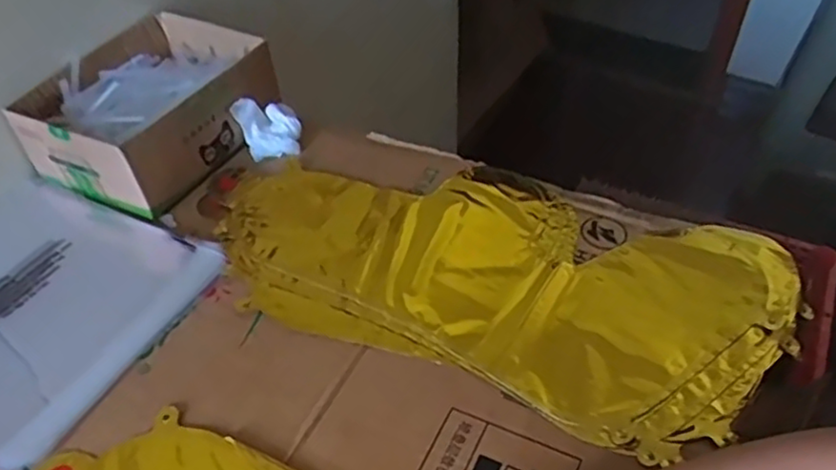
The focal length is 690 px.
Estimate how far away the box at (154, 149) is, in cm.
61.0
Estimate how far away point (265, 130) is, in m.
0.59
